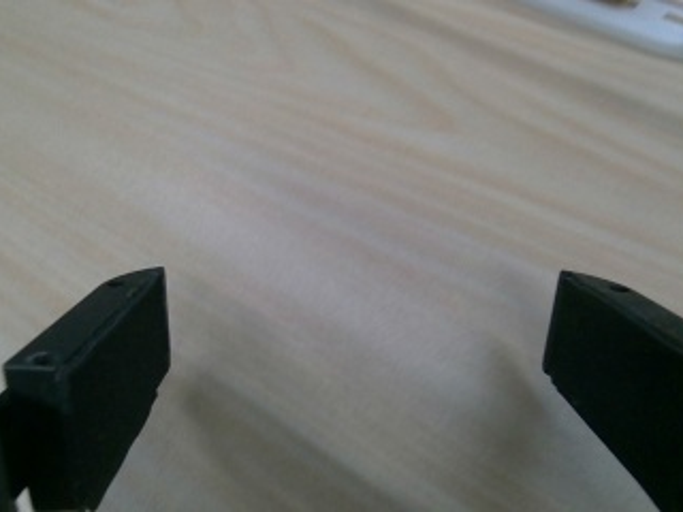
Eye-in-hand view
Point x=564, y=438 is less than 16 centimetres from camera, true? True or false?
true
From where the camera is, is point x=451, y=466 the more distant one compared to point x=566, y=65? True or false?
false
Point x=319, y=336: less than 23 centimetres from camera? True or false?
true
Report the depth value at point x=86, y=225. (in cm) Digits only.
12.3
Quick one: depth of point x=327, y=331? (in cm) Digits only.
11.3
